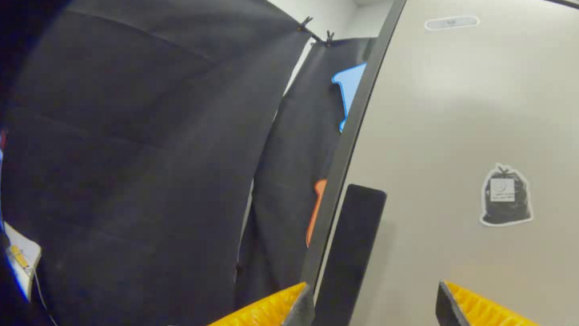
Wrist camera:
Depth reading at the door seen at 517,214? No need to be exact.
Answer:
5 inches
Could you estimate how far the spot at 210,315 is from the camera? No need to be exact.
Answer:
27 inches
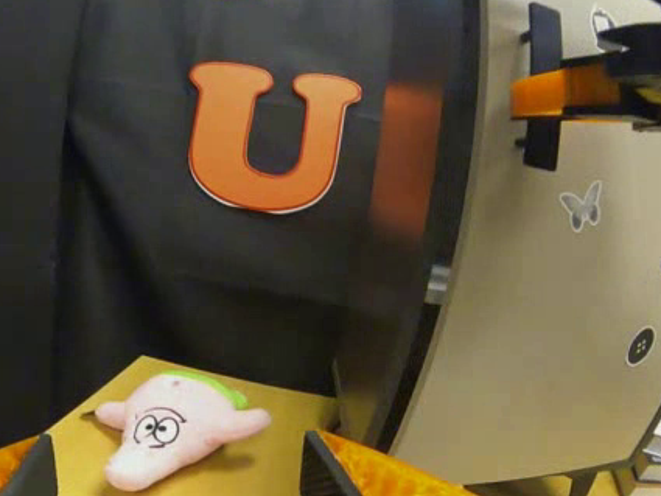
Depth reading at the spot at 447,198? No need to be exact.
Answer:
15 inches
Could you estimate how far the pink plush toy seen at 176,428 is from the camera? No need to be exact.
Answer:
19 inches
